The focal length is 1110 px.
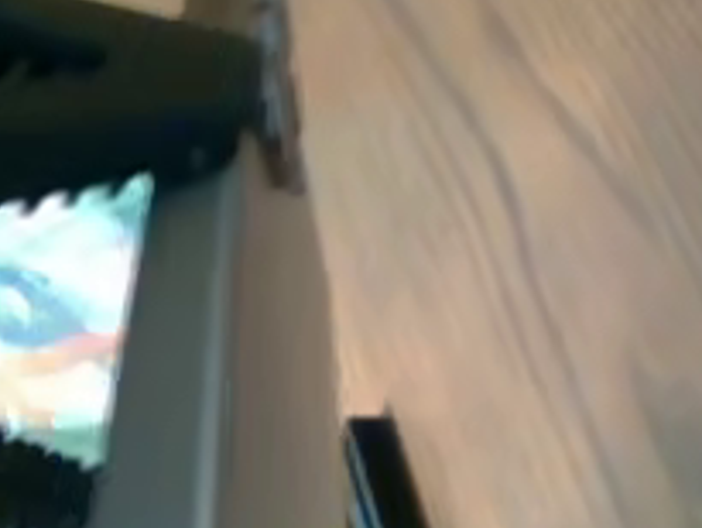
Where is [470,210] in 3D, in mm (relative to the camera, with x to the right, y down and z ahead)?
(51, -23, 483)

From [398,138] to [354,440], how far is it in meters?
0.150

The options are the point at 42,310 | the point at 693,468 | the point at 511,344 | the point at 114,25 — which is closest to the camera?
the point at 114,25

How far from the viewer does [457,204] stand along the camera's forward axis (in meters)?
0.493

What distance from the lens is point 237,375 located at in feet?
0.270

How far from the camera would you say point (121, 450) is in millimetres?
74

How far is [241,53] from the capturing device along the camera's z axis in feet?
0.346

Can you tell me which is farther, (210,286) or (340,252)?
(340,252)

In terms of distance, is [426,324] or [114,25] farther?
[426,324]

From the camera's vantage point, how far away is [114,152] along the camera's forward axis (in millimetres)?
97

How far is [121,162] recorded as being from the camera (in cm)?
9.8

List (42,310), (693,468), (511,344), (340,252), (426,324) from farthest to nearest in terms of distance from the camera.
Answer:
(42,310) > (340,252) > (426,324) > (511,344) > (693,468)

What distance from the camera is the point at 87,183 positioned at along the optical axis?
98 mm

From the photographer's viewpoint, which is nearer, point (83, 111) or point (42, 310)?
point (83, 111)

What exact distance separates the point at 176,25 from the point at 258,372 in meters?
0.038

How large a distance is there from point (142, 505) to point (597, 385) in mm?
337

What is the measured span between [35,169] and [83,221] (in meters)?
0.837

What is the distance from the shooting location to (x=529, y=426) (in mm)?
430

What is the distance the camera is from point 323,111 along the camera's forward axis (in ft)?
2.158

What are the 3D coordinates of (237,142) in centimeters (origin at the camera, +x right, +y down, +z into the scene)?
(-1.0, -1.1, 10.1)

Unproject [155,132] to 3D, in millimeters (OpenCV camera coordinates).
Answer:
(-17, -12, 97)

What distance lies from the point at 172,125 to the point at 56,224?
0.839 m

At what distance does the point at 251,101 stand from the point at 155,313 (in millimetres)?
26
